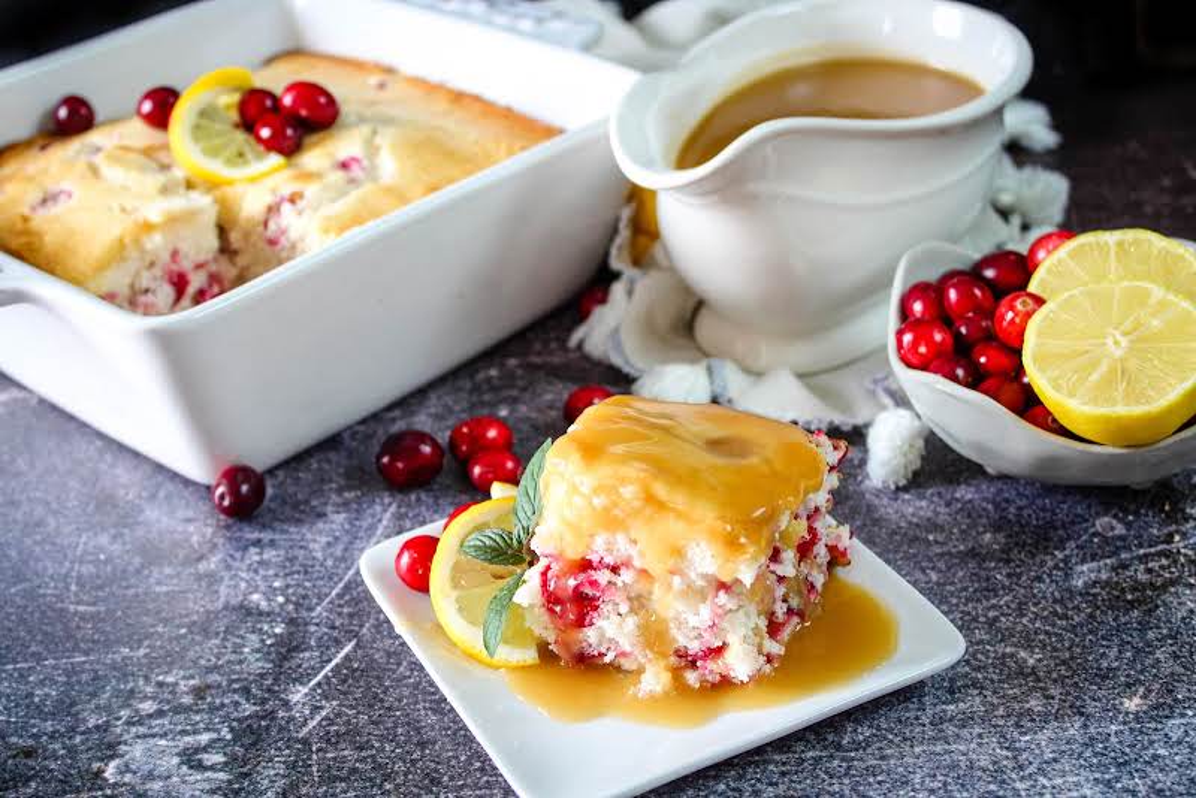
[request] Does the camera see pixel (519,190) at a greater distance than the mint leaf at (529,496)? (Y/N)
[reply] Y.
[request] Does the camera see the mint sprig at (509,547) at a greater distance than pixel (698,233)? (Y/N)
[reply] N.
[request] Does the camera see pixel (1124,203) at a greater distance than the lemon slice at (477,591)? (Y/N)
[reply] Y.
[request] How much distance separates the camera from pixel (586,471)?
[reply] About 65.0 cm.
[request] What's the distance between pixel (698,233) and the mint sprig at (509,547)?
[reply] About 16.3 cm.
